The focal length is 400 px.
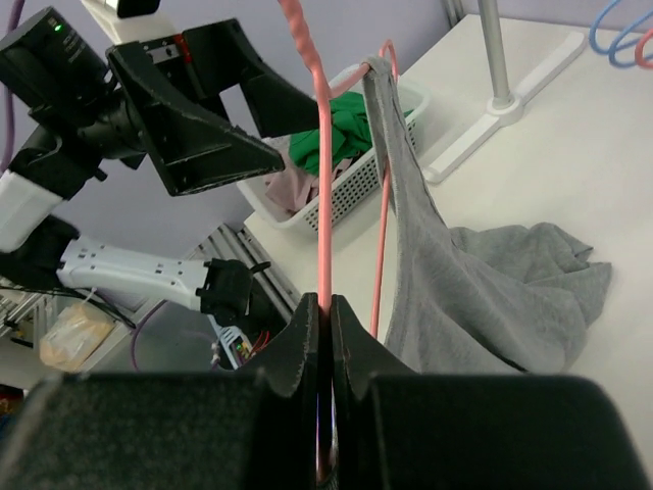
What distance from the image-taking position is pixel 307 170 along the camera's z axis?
67.6 cm

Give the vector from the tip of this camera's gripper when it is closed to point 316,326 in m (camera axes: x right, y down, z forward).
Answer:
(-0.002, 0.001, -0.041)

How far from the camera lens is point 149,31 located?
28.4 cm

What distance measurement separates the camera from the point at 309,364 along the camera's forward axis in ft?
0.272

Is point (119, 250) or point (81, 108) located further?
point (119, 250)

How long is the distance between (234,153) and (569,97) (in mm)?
627

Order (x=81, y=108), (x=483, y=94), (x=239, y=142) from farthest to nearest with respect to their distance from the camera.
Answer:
(x=483, y=94) > (x=81, y=108) > (x=239, y=142)

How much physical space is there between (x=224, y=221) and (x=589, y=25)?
81.5cm

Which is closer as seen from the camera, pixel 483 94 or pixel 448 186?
pixel 448 186

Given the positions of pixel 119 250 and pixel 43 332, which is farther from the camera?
pixel 43 332

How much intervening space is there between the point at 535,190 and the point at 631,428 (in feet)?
1.074

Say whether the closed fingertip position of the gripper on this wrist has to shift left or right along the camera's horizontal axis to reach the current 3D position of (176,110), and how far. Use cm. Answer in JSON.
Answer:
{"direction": "left", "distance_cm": 9.4}

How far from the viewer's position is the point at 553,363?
1.414ft

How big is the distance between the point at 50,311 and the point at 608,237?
1.280 m

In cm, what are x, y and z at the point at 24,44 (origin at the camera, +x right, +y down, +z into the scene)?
(-21.5, -14.4, 27.8)

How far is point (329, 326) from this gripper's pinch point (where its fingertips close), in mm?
37

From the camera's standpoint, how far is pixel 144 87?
23.7 centimetres

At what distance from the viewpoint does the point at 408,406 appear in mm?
32

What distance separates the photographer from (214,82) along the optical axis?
1.044 feet

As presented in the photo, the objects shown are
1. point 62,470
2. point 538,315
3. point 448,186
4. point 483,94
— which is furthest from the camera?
point 483,94

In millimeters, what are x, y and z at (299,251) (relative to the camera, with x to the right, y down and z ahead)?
(-58, 4, 751)

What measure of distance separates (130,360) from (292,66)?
0.687 meters

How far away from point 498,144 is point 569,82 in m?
0.162

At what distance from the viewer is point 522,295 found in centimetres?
45.4

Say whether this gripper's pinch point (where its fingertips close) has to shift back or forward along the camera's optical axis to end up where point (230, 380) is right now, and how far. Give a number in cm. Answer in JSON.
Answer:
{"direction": "back", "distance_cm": 11.5}

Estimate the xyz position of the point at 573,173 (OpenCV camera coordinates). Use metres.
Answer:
(0.351, -0.110, 0.570)

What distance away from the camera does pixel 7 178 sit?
37.8 centimetres
